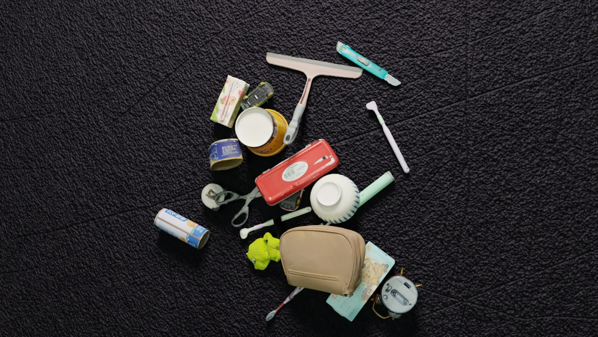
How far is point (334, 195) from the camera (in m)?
0.963
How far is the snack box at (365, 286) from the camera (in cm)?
99.6
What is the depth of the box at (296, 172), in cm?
102.1
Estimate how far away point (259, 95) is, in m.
1.057
